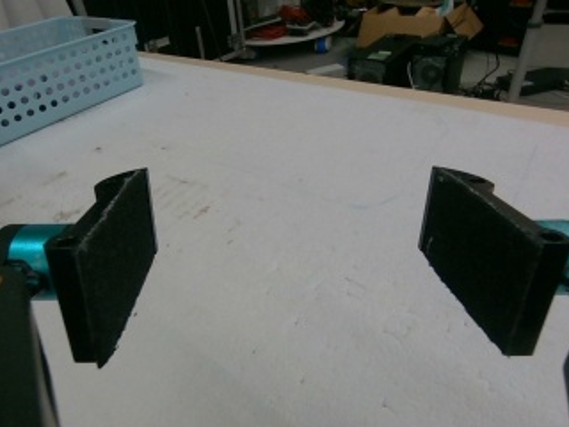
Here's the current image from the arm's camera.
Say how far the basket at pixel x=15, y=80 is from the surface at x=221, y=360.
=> 40.6 cm
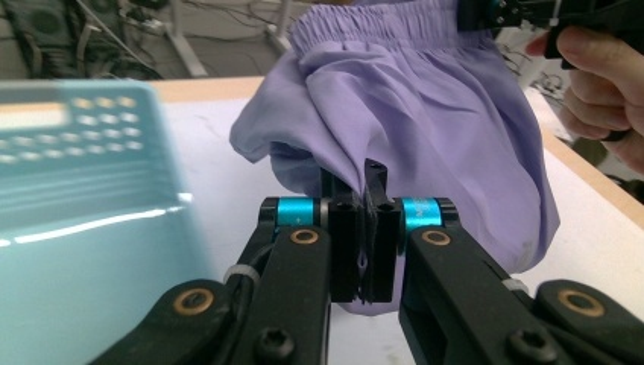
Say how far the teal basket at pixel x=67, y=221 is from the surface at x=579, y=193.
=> 65.2 cm
